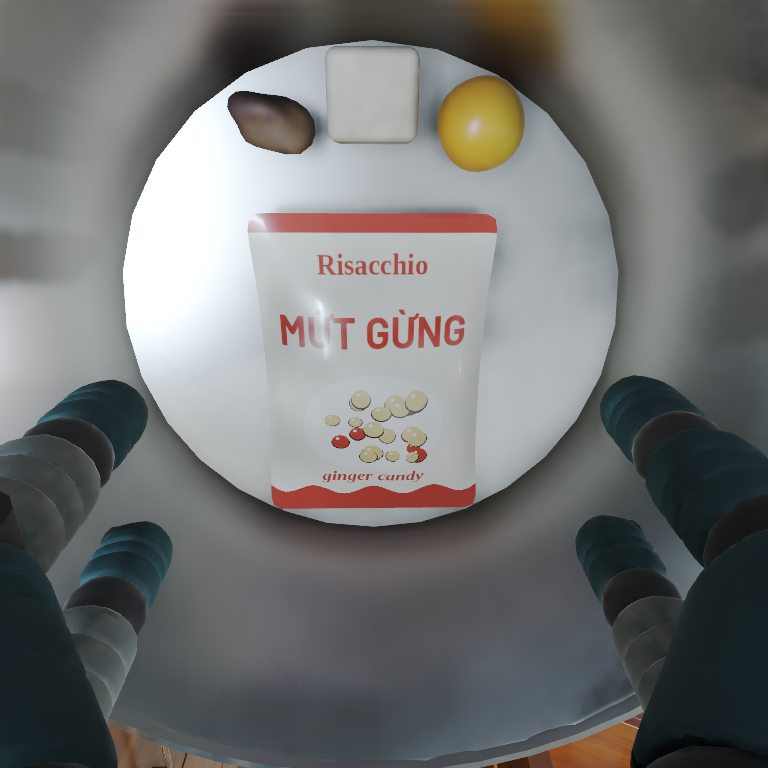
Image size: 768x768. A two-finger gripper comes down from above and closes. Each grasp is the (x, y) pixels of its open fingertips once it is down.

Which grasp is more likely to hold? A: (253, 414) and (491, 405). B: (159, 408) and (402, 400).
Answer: A

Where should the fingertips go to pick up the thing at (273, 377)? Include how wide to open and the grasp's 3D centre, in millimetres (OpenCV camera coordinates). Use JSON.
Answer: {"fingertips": [[248, 369], [496, 371]], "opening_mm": 90, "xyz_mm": [-4, -5, 193]}

